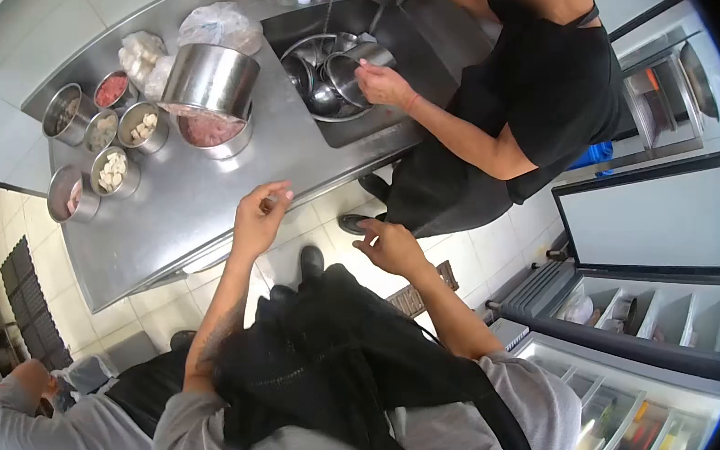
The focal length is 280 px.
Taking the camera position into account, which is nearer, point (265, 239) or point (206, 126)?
point (265, 239)

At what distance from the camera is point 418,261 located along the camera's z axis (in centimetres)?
46.9

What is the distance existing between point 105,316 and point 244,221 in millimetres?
1715

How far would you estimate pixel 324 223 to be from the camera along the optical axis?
4.867 ft

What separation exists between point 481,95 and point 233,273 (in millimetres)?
544

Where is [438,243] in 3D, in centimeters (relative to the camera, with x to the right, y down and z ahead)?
(46.4, 10.7, 162.0)

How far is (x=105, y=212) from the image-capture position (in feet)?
1.80

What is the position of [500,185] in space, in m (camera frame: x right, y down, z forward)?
(0.322, -0.092, 0.579)

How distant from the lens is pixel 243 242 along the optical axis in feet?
1.26

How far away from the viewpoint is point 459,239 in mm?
1663

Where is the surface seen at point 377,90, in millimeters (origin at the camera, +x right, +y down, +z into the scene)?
(41, -277, 535)

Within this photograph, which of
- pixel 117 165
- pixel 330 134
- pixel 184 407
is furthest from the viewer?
pixel 330 134

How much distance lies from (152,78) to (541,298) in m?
1.96

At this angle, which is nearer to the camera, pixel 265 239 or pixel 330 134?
pixel 265 239

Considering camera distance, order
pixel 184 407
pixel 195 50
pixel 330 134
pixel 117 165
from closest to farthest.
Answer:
pixel 184 407
pixel 195 50
pixel 117 165
pixel 330 134

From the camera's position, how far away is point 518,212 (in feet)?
5.98

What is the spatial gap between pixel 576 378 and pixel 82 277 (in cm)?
204.4

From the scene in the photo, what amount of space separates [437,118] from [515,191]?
0.27 meters

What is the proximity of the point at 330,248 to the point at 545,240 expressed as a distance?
5.825ft

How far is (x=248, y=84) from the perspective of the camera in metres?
0.45

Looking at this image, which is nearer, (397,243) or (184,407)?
(184,407)

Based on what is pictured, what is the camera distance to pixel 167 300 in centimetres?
124.4

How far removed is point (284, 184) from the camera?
1.459ft
